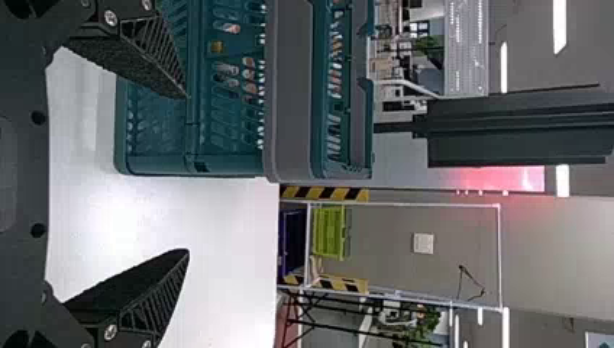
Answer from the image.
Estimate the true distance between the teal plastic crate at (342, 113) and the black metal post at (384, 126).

~962 mm

